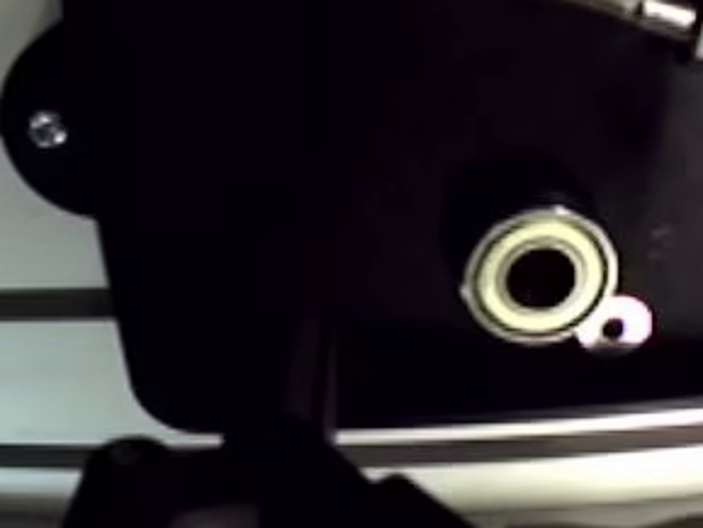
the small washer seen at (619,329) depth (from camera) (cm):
21.6
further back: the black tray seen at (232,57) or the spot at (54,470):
spot at (54,470)
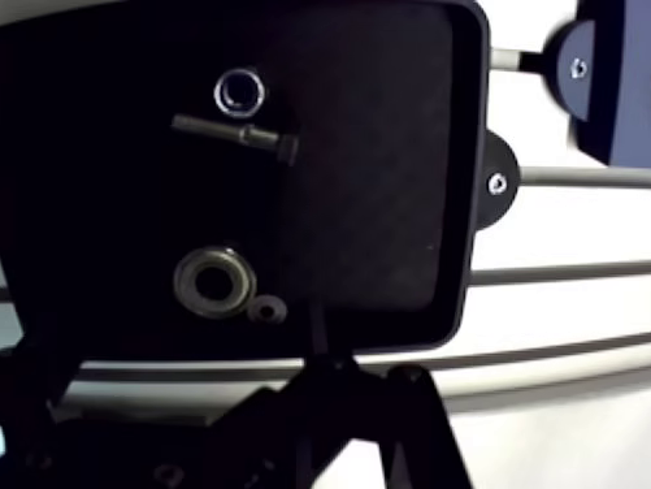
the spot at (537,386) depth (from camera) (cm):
26.4
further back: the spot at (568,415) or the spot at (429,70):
spot at (568,415)
